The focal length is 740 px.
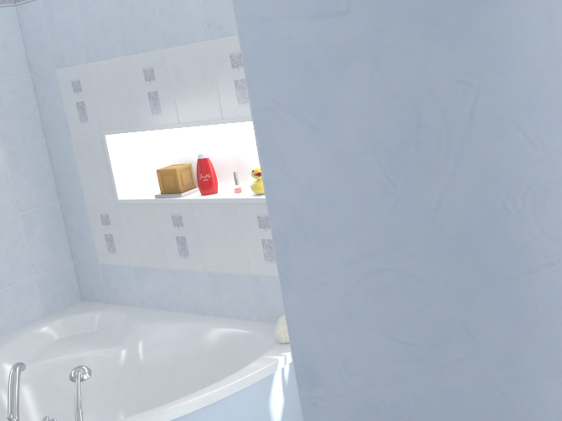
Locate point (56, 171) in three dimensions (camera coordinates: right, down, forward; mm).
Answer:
(-1159, -199, 3821)

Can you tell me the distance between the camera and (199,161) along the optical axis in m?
3.28

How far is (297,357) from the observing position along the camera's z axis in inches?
17.9

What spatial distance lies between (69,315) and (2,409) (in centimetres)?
62

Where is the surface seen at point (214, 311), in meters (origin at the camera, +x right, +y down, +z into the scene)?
(-0.30, 0.46, 3.40)

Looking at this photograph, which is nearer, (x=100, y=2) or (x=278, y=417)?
(x=278, y=417)

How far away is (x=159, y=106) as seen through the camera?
10.7 ft

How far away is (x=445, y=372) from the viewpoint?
396 mm

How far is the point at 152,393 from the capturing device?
132 inches

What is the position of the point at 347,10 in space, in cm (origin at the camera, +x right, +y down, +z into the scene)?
(3, -10, 37)

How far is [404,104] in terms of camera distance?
1.20ft

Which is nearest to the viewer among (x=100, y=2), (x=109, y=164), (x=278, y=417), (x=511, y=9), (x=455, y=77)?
(x=511, y=9)

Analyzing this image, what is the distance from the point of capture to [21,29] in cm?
368

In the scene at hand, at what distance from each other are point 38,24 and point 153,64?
781 mm

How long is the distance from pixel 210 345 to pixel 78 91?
1.37 metres

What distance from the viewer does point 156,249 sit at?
3524mm

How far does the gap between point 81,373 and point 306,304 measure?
7.87ft

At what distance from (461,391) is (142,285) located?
132 inches

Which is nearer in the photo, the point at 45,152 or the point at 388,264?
the point at 388,264

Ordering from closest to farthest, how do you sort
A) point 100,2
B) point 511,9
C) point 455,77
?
point 511,9 → point 455,77 → point 100,2

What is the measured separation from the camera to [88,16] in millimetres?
3373

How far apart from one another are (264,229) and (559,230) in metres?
2.76

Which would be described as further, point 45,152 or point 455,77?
point 45,152
